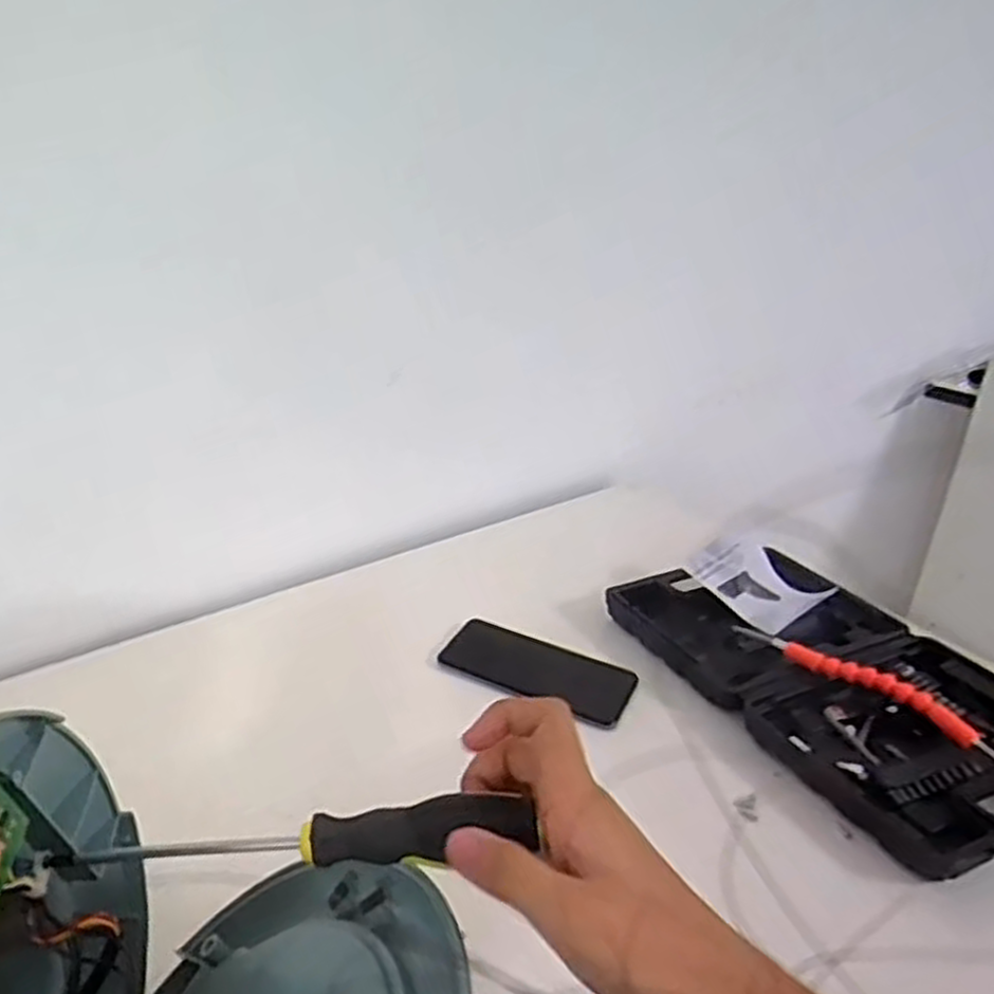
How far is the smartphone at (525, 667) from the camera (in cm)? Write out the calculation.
Edges: (447, 641), (627, 702)
Actual size parallel to the image plane ≈ 16.7 cm
Size in pixels = √((627 − 447)² + (702 − 641)²) = 190 px
Focal length ≈ 790 px
Depth = focal length × actual size ÷ size in pixels = 790 × 16.7 ÷ 190 = 69.4 cm
